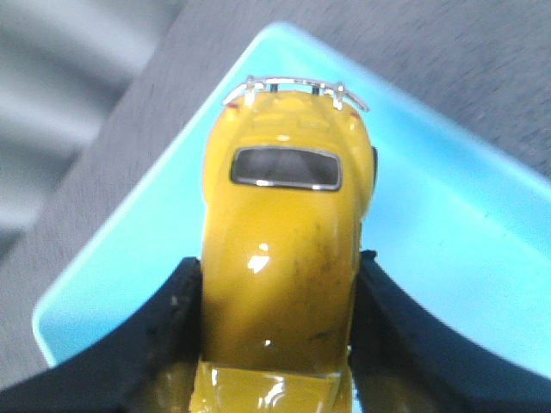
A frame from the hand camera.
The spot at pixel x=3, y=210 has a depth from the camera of 39 centimetres.
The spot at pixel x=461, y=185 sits 23 centimetres from the camera.
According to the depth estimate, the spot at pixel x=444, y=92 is 29 centimetres from the camera.
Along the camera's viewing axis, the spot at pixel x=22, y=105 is 34 centimetres out.
